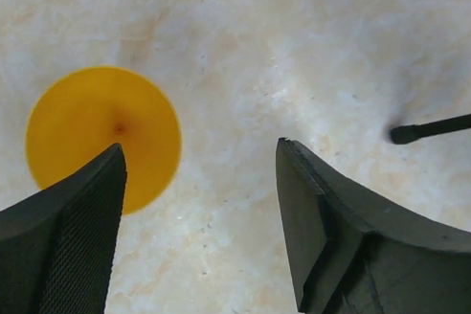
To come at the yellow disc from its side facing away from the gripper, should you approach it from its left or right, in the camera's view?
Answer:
Left
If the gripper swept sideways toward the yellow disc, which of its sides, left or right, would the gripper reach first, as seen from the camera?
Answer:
Right
